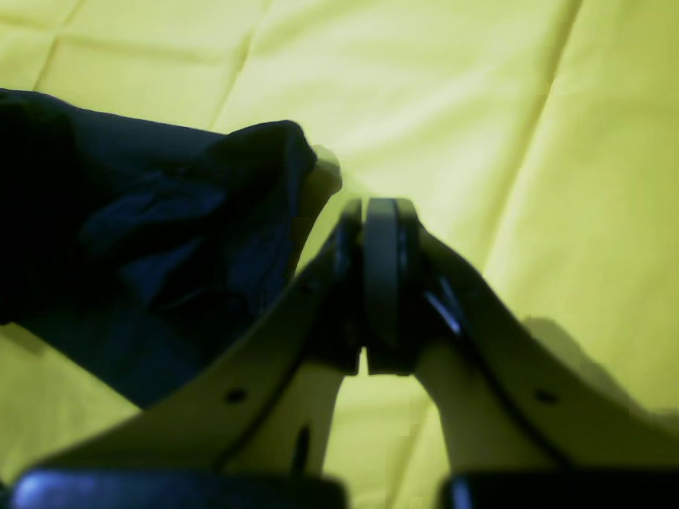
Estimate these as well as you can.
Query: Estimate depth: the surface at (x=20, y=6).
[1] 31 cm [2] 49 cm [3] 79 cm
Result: 2
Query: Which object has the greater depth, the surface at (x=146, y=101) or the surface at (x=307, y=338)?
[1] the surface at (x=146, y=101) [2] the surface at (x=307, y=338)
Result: 1
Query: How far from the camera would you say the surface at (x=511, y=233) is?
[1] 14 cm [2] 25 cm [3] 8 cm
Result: 2
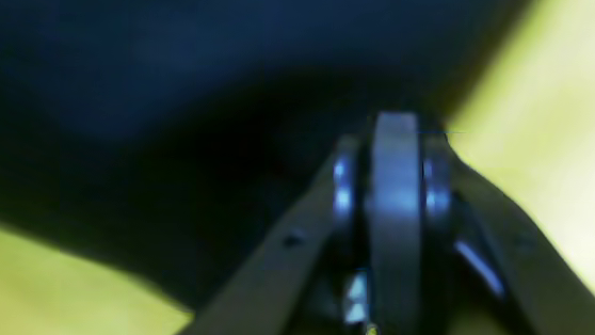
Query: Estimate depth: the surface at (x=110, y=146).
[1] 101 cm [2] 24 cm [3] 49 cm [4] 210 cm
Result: 2
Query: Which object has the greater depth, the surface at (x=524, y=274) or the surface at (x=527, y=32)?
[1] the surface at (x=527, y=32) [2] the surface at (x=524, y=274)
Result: 1
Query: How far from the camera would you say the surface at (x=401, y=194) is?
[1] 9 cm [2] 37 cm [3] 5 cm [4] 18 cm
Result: 1
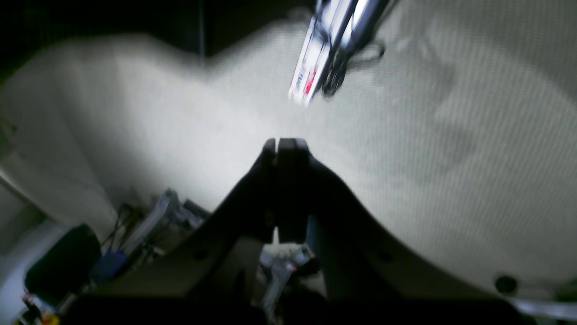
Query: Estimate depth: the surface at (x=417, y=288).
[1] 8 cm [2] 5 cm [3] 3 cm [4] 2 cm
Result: 2
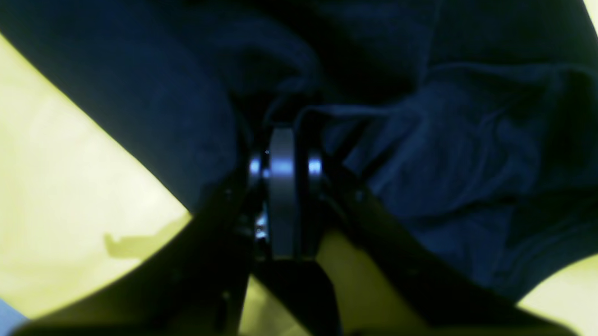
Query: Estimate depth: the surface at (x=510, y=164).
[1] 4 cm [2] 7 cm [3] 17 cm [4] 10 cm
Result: 3
